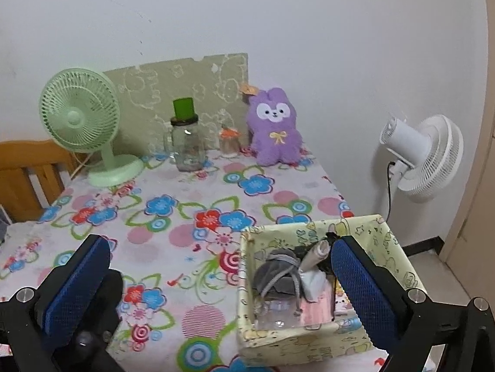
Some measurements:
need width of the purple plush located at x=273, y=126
My estimate is 13.3 centimetres.
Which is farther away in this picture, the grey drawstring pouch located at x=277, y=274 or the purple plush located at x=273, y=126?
Looks like the purple plush.
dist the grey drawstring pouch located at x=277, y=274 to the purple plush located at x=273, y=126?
Best guess: 46.6 centimetres.
